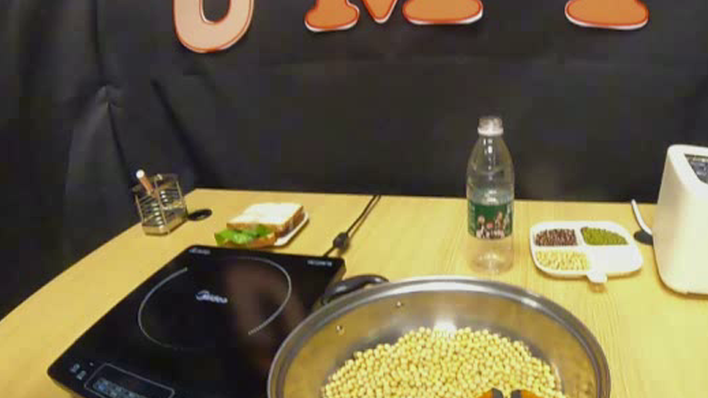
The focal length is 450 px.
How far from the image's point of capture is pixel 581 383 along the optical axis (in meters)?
0.307

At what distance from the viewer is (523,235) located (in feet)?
2.223

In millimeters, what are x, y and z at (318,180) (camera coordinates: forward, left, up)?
(1051, 87, 49)

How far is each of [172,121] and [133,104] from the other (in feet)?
0.512

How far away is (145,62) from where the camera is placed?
1051 mm

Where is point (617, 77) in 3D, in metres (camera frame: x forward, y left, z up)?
(0.722, -0.505, 0.287)

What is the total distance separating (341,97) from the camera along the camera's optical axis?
944mm

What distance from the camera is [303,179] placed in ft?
3.484

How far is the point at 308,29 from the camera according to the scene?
0.900 m

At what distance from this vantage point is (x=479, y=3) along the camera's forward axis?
765mm

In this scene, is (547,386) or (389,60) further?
(389,60)

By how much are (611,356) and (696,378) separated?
3.90 inches

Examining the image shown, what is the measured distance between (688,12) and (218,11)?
1044 mm

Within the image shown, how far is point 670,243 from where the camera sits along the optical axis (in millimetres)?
438

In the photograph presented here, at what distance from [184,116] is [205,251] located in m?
0.576

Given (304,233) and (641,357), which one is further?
(304,233)

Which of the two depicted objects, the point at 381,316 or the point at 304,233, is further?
the point at 304,233

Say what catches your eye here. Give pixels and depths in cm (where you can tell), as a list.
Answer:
- black induction cooktop (198, 338): 45.5 cm
- water bottle (489, 195)
- steel pot (438, 372): 38.1 cm
